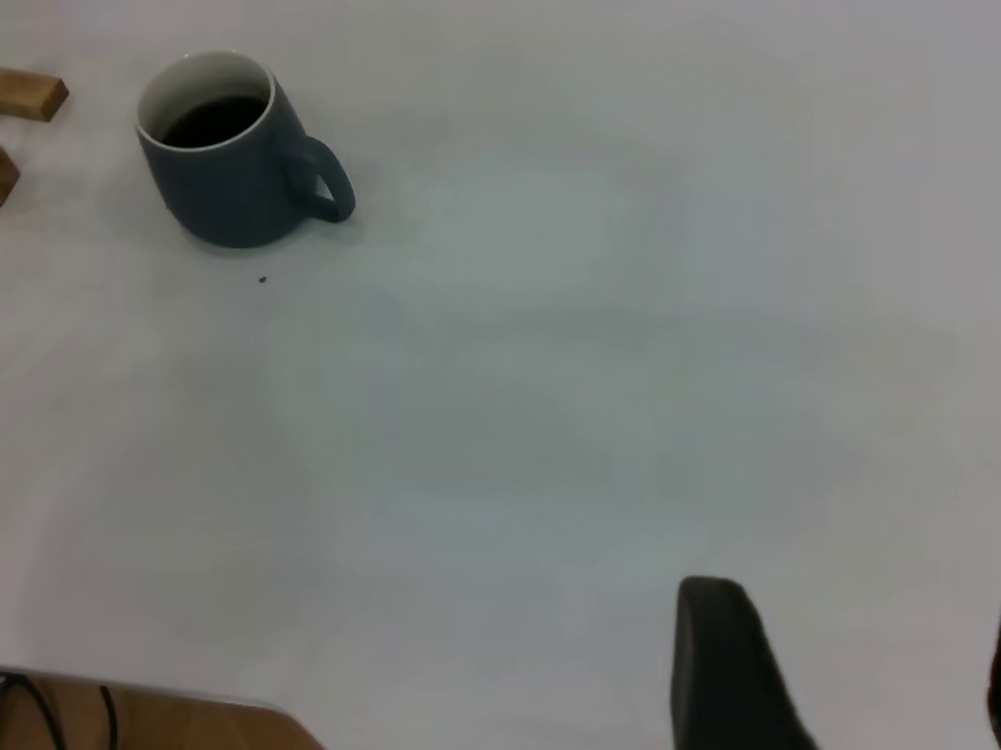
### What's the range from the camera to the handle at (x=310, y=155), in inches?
19 inches.

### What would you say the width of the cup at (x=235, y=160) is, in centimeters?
8 centimeters.

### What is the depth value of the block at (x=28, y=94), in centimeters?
57 centimeters.

